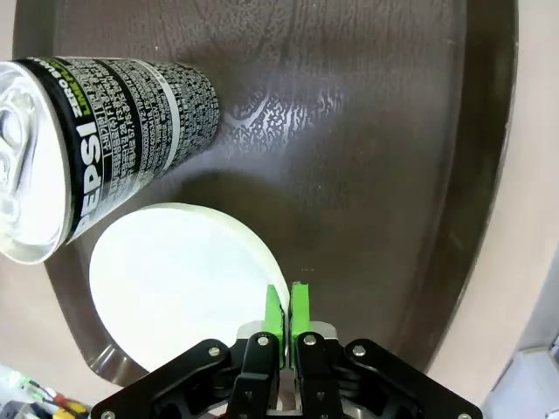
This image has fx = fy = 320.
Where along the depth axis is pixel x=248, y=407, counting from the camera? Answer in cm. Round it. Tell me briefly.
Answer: The z-distance from the camera to pixel x=248, y=407 is 7 cm.
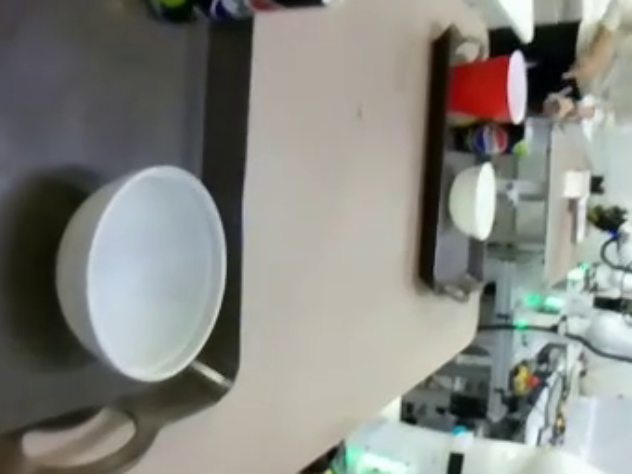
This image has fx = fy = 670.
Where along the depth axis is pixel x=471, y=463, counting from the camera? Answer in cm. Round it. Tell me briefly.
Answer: The z-distance from the camera to pixel x=471, y=463 is 108 cm.
